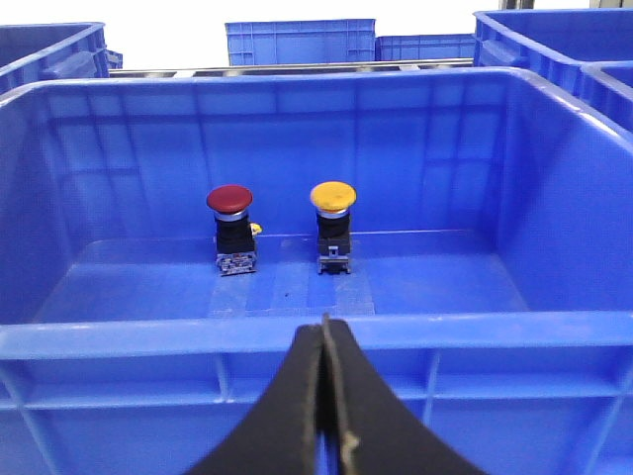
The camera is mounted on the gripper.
Query: To place a cup beside the yellow button at (332, 196) on the side away from the red button at (230, 200), should it go left or right of the yellow button at (332, 196) in the image?
Result: right
Query: Measuring how far the red button at (230, 200) is from the yellow button at (332, 196), with the tape's end hooked on the yellow button at (332, 196), which way does the tape run across the photo: left or right?
Result: left
